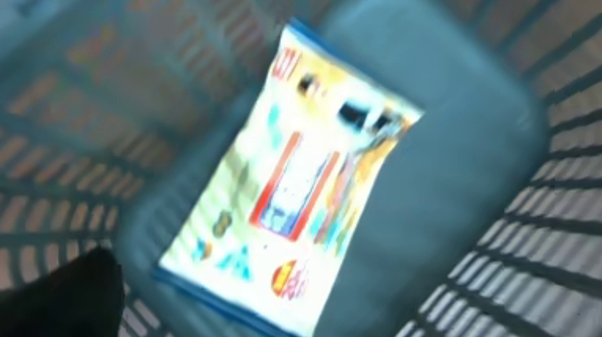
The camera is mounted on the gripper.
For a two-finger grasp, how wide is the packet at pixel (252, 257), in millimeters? 122 mm
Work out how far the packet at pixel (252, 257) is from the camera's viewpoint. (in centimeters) 40.7 cm
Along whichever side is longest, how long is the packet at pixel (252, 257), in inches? 8.7 in
